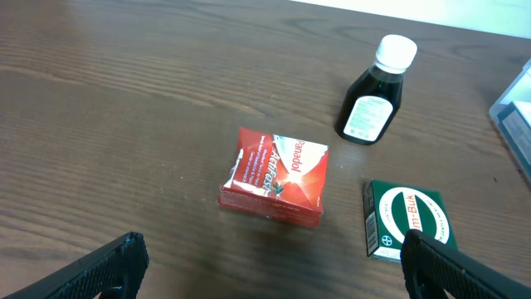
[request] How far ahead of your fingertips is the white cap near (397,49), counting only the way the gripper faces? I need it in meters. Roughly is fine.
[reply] 0.17
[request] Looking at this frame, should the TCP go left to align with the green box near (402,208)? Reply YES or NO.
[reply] NO
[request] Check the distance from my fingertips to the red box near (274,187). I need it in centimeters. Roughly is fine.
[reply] 12
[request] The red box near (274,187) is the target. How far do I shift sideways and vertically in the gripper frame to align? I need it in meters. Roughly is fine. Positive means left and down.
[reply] (-0.01, 0.05)
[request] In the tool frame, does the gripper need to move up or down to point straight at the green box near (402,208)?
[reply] down
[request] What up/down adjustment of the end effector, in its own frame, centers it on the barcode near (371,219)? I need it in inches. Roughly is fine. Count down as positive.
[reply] 3
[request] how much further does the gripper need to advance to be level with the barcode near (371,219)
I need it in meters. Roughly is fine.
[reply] 0.10
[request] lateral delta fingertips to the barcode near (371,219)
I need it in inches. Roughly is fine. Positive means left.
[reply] -3
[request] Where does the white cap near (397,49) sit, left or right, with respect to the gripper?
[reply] right
